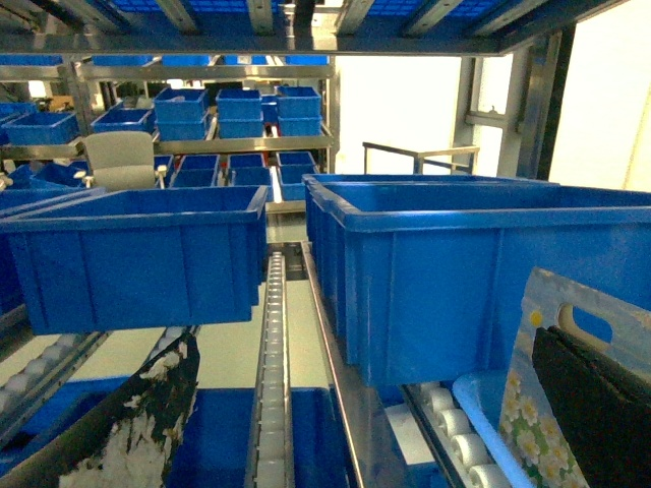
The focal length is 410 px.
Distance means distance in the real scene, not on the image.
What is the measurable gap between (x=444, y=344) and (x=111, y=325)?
469 millimetres

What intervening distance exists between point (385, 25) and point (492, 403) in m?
0.78

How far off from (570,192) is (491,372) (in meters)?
0.48

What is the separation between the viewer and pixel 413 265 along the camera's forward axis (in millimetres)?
364

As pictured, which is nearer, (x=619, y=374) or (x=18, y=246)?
(x=619, y=374)

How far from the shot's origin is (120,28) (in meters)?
0.78

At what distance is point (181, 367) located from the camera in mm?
88

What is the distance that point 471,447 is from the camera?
33.9 centimetres

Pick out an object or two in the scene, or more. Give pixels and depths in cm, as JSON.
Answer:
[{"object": "flower bag", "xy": [534, 417], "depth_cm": 29.2}]

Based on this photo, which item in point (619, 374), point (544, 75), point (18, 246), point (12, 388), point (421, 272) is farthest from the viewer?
point (544, 75)

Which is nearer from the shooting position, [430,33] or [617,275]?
[617,275]

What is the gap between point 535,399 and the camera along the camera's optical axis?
0.960 feet

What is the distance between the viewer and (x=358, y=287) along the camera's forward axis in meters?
0.38

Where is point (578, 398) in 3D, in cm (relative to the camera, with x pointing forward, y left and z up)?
(8.6, -5.1, -3.1)

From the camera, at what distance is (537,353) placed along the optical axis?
10.5 cm

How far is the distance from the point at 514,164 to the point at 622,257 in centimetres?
72.9

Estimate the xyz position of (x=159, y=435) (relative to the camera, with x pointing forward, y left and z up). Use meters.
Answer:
(0.081, 0.035, -0.036)

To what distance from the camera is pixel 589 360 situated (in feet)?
0.27
